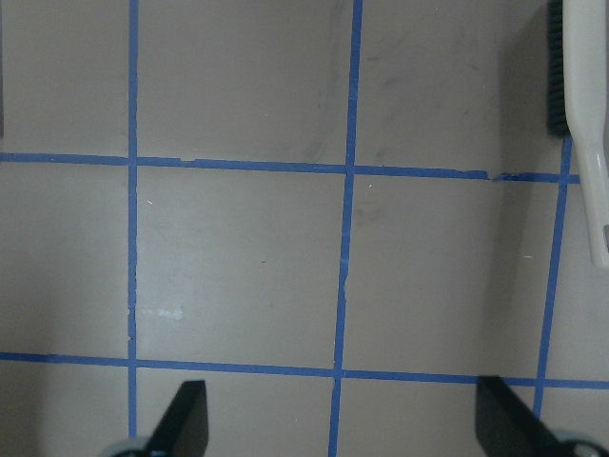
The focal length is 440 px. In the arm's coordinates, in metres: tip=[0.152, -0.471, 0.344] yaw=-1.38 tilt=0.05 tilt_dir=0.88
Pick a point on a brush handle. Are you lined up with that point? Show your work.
Brush handle: pixel (584, 21)
Where the gripper would land: (327, 261)
Gap right in the image: about 0.248 m
Gap up in the image: about 0.237 m
Image right, in the arm's axes = (cos(yaw), sin(yaw)) = (cos(-1.38), sin(-1.38)) = (0.190, -0.982)
Image up, in the arm's axes = (-sin(yaw), cos(yaw)) = (0.982, 0.190)
Move = gap right * image right + gap up * image up = 0.248 * (0.190, -0.982) + 0.237 * (0.982, 0.190) = (0.280, -0.199) m
Goal = tip + move = (0.152, -0.471) + (0.280, -0.199) = (0.432, -0.670) m
Distance to move = sqrt(0.280^2 + (-0.199)^2) = 0.344 m
Lined up (within 0.02 m)? 0.344 >= 0.02, so no
